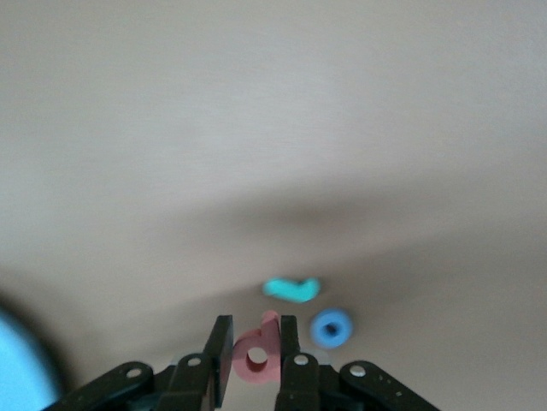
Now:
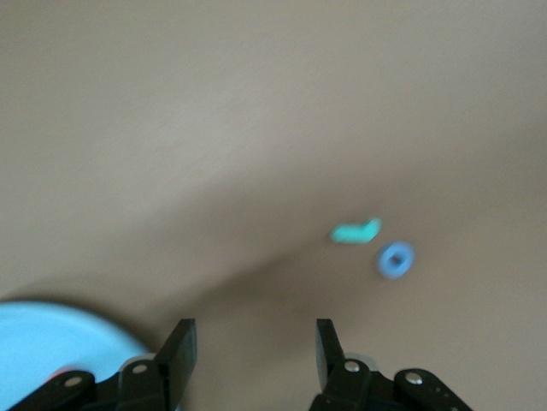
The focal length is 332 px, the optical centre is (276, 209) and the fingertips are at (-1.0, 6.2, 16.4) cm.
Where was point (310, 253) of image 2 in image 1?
[238, 299]
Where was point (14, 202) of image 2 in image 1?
out of view
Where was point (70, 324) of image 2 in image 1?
out of view
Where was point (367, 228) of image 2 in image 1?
[305, 287]
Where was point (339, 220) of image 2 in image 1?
[276, 272]
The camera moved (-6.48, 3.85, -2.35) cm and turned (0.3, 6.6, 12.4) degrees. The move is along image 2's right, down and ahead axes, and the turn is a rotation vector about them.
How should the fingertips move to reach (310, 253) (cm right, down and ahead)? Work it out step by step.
In image 1: (238, 299)
Lens distortion: small
Without the rotation = (238, 299) rotated by (-0.3, -6.6, -12.4) degrees = (220, 313)
Parallax in x = 220 - 310 = -90 px
Pixels from centre = 220 - 276 = -56 px
Depth = (focal length * move right - pixels from centre * move ahead) / parallax = (332 * (-6.48) - (-56) * (-2.35)) / (-90) = (-2151.36 - 131.6) / (-90) = -2282.96 / (-90) = 25.4 cm
Right of the camera = (x - centre x) * depth / focal length = (310 - 276) * 25.4 / 332 = 2.6 cm
Down from the camera = (y - centre y) * depth / focal length = (253 - 209) * 25.4 / 332 = 3.4 cm
Offset = (right, down, depth) - fingertips = (2.6, 3.4, 25.4) - (-1.0, 6.2, 16.4) = (3.6, -2.8, 9.0) cm
Between the fingers? no
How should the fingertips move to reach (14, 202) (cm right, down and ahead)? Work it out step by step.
In image 1: out of view, so can't triangulate
Estimated depth: about 22.2 cm
Right of the camera: about -17.7 cm
Down from the camera: about -0.5 cm
Offset = (right, down, depth) - fingertips = (-17.7, -0.5, 22.2) - (-1.0, 6.2, 16.4) = (-16.7, -6.7, 5.8) cm
Between the fingers? no
